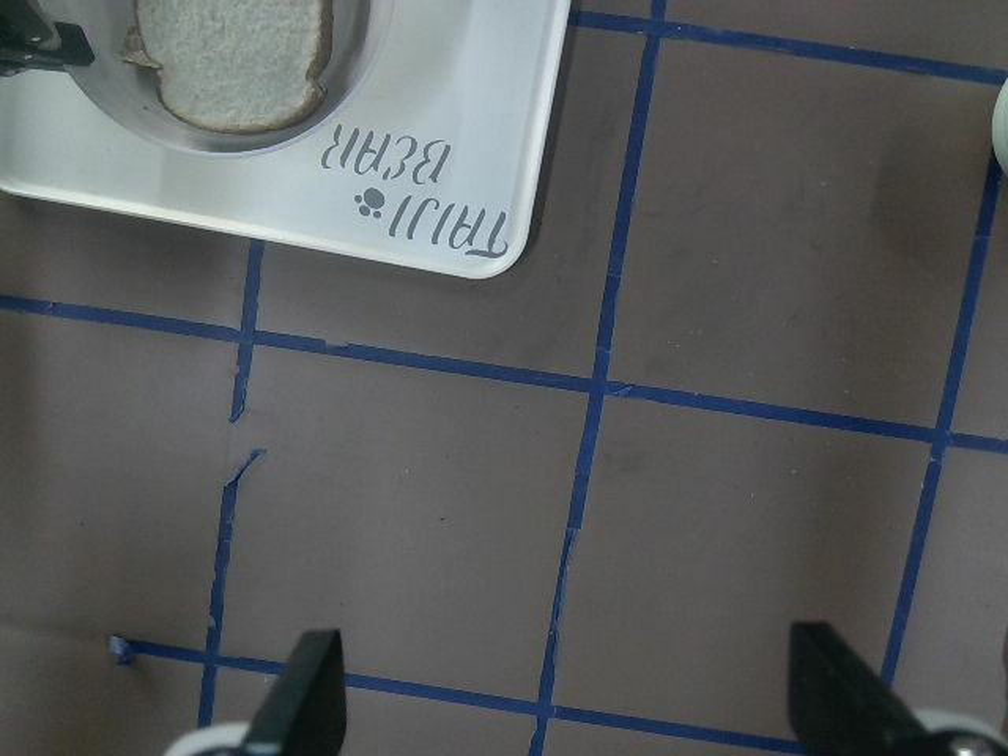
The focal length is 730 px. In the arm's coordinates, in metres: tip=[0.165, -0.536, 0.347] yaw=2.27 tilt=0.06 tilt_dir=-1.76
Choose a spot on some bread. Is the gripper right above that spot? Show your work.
Bread: at (240, 63)
Where the gripper would land: (544, 437)
Gap right in the image ≈ -0.165 m
Gap up in the image ≈ 0.221 m
Image right, in the arm's axes = (cos(yaw), sin(yaw)) = (cos(2.27), sin(2.27)) = (-0.644, 0.765)
Image up, in the arm's axes = (-sin(yaw), cos(yaw)) = (-0.765, -0.644)
Move = gap right * image right + gap up * image up = -0.165 * (-0.644, 0.765) + 0.221 * (-0.765, -0.644) = (-0.063, -0.269) m
Goal = tip + move = (0.165, -0.536) + (-0.063, -0.269) = (0.102, -0.805) m
Distance to move = sqrt((-0.063)^2 + (-0.269)^2) = 0.276 m
Lined up (within 0.02 m)? 0.276 >= 0.02, so no
